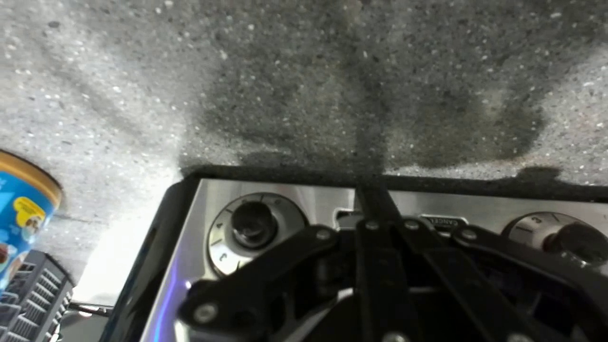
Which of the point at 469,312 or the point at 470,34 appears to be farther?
the point at 470,34

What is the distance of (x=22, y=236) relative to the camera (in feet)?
0.730

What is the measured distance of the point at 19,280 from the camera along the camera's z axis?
356 mm

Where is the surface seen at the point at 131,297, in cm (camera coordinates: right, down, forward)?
(-8.4, 6.0, 16.6)

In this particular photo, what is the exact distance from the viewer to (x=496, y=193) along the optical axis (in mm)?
202

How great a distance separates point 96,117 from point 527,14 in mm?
201

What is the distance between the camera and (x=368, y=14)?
126 mm

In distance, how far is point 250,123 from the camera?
17.6 centimetres

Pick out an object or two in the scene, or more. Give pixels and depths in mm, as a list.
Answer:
- dial (255, 225): 157 mm

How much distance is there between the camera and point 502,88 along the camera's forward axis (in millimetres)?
145

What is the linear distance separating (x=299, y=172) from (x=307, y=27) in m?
0.091

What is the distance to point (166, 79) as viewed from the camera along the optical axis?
159 mm

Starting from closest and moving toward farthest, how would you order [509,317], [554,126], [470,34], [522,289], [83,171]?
[509,317] → [522,289] → [470,34] → [554,126] → [83,171]

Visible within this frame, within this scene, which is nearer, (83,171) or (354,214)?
(354,214)

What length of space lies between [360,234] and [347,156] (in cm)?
7.4

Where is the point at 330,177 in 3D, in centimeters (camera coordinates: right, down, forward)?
(1.4, 0.3, 20.5)

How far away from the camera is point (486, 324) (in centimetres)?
7.4

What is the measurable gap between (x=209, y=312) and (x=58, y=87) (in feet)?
0.497
